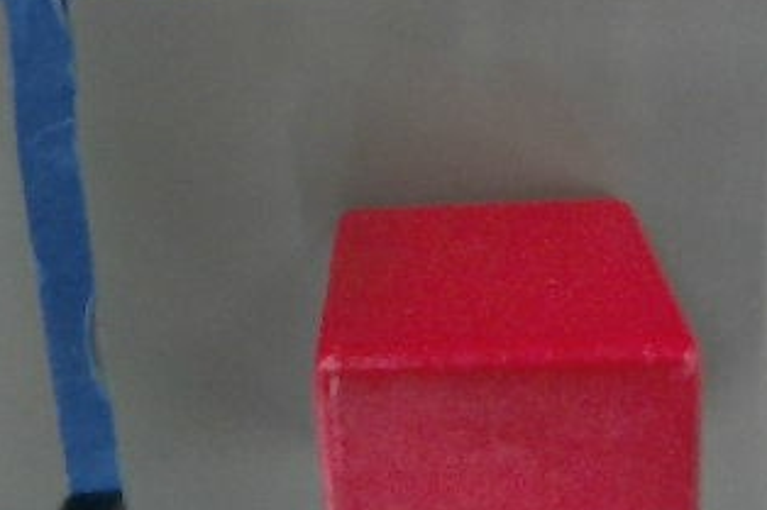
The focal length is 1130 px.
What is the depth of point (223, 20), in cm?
18.8
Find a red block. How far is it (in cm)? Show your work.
Position in the image: (506, 364)
Opposite edges: (321, 433), (697, 424)
Size in the image = √((697 - 321)² + (433 - 424)²) = 376 px
True size ≈ 4.8 cm
Depth = focal length × true size / size in the image = 1130 × 4.8 / 376 = 14.4 cm
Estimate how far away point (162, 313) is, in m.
0.204
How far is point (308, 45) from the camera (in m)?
0.188
